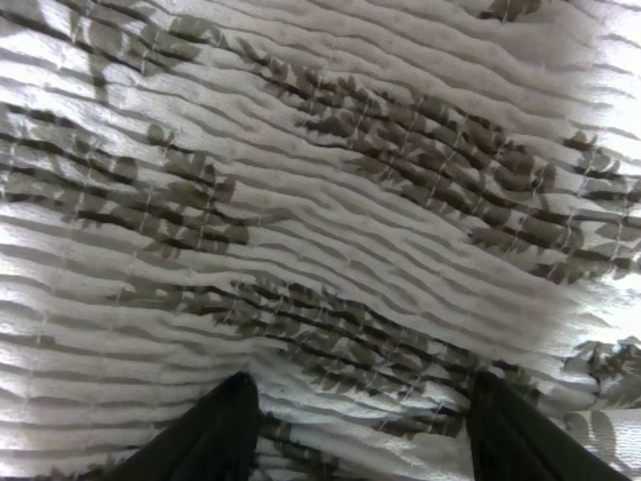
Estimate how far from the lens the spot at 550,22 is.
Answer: About 43 millimetres from the camera.
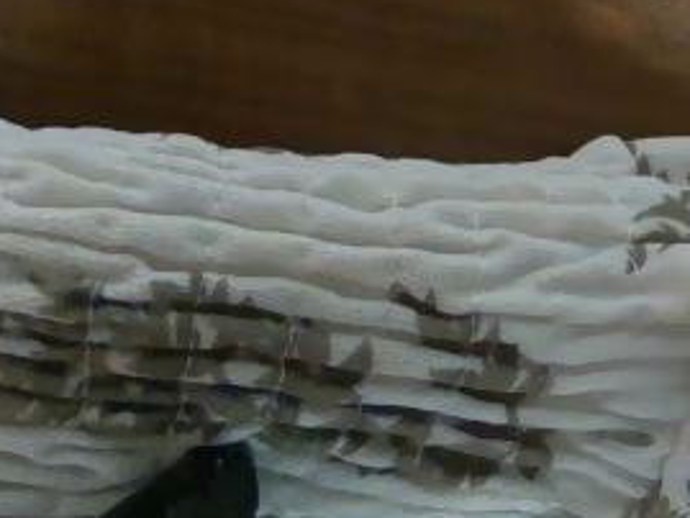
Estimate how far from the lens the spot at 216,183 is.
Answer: About 92 millimetres from the camera.
